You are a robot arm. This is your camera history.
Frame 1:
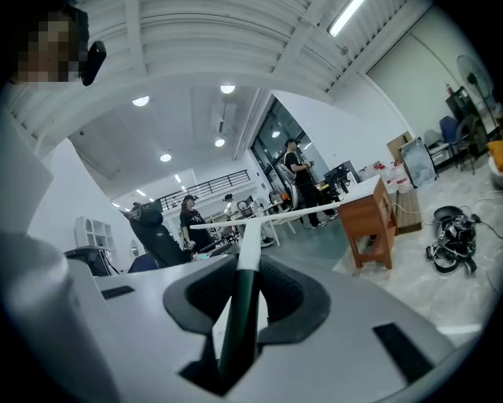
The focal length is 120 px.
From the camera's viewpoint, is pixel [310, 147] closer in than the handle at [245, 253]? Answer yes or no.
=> no
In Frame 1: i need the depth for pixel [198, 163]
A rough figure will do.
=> That's 655 cm.
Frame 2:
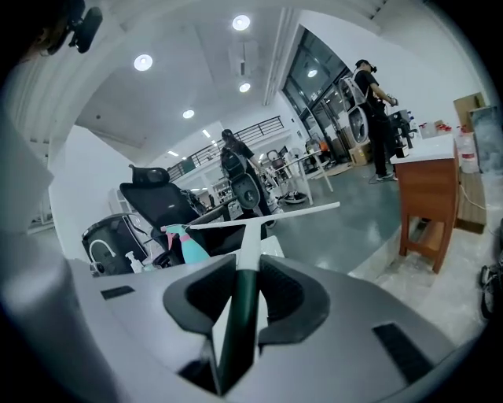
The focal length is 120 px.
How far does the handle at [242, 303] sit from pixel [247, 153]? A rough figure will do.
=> About 161 cm.
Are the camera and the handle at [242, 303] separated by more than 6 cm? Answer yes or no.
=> yes
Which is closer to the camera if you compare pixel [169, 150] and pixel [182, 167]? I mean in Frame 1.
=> It looks like pixel [169, 150] is nearer.
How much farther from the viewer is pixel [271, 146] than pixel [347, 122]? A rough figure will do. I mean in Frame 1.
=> Looks like 295 cm.
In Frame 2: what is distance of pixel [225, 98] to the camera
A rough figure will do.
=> 442 cm or so.
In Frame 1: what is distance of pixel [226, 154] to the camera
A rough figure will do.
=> 692 cm or so.
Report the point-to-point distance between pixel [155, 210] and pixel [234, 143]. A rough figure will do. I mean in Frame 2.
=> Roughly 125 cm in a straight line.
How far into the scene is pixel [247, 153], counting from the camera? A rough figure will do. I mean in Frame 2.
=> Maybe 154 cm.
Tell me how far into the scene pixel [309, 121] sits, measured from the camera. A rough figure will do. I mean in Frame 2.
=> 412 cm.
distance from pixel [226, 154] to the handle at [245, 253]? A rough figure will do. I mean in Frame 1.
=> Around 748 cm, point to point.
